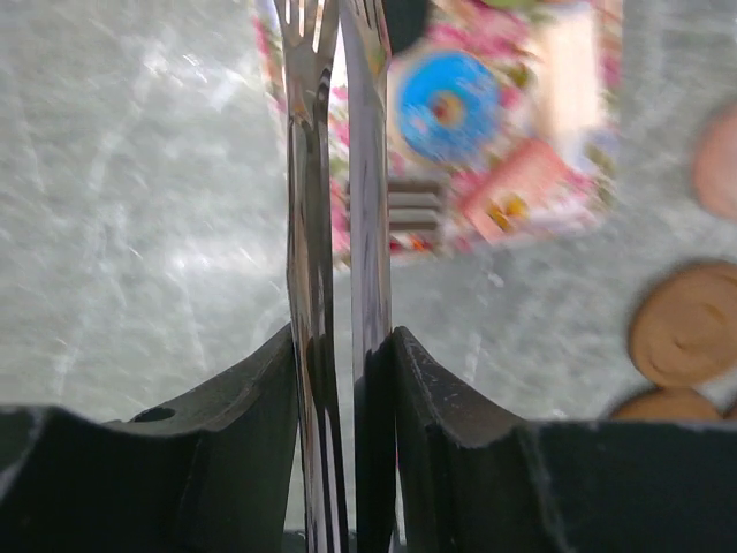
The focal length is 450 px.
(1) Work out whether the surface at <29, 283> or the surface at <577, 371> is the more distant one.
Solution: the surface at <577, 371>
(2) hey which is further back, the surface at <560, 433> or the surface at <714, 110>
Solution: the surface at <714, 110>
(3) Please report the distance between the lens and the surface at <80, 318>.
Solution: approximately 33.3 centimetres
